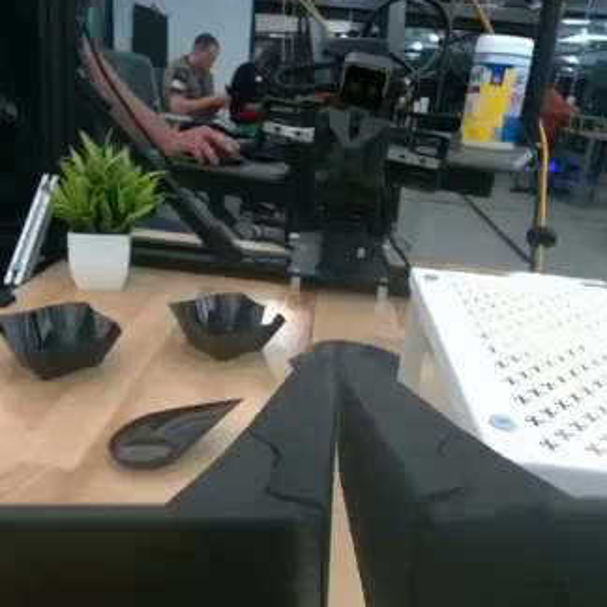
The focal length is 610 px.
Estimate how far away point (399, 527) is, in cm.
6.9
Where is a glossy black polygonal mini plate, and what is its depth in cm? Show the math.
Pixel: (62, 336)
Opposite edges: (12, 349), (120, 329)
Apparent size = sqrt((120 - 12)**2 + (349 - 329)**2) = 110 px
Physical size ~ 8.5 cm
Depth = focal length * physical size / apparent size = 610 * 8.5 / 110 = 47.1 cm
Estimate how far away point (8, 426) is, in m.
0.419
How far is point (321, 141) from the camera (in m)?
0.580
